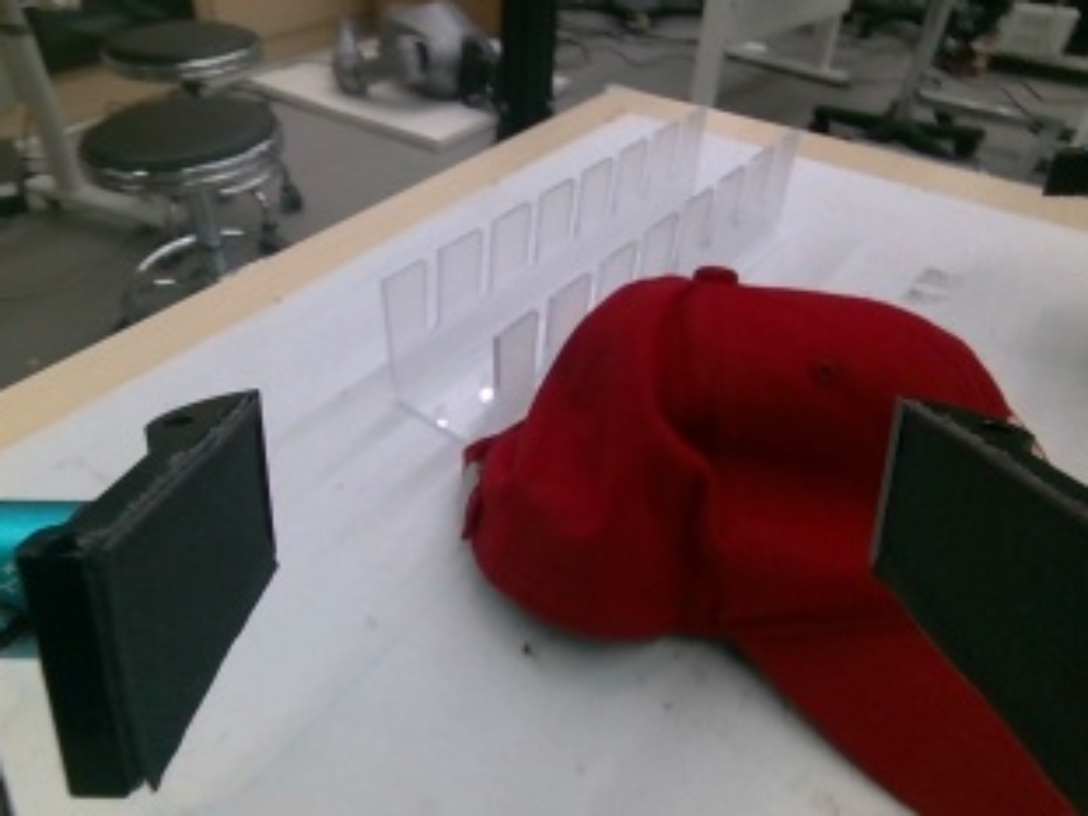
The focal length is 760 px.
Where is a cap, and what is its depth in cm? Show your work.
Location: (732, 450)
Opposite edges: (749, 663), (923, 320)
Apparent span = sqrt((923 - 749)**2 + (663 - 320)**2) = 385 px
Real span ~ 12.9 cm
Distance from the camera = focal length * real span / apparent span = 760 * 12.9 / 385 = 25.5 cm
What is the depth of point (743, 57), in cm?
310.4
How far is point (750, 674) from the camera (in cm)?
25.7
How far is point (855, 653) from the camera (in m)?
0.243
